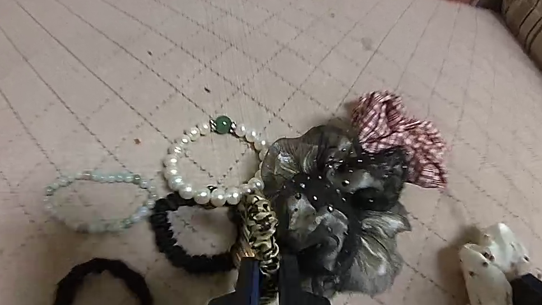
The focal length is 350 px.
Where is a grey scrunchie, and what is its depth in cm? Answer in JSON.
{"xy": [331, 207], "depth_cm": 16.7}
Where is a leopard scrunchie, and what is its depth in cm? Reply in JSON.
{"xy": [261, 221], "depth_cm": 13.3}
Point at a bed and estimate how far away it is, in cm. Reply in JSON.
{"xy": [216, 39], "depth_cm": 27.7}
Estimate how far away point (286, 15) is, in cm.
31.6
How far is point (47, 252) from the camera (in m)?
0.165
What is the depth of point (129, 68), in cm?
24.3
